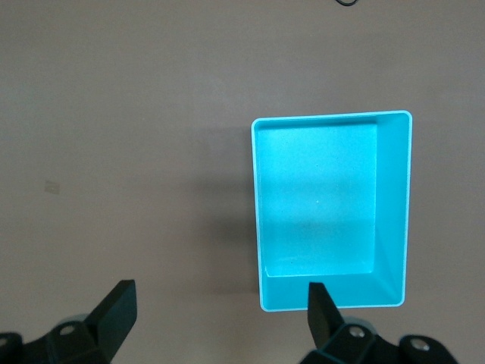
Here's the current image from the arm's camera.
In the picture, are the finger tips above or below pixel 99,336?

Above

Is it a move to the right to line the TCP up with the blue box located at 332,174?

Yes

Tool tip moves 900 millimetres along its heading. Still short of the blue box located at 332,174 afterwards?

No

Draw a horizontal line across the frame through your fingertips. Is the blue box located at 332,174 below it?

No

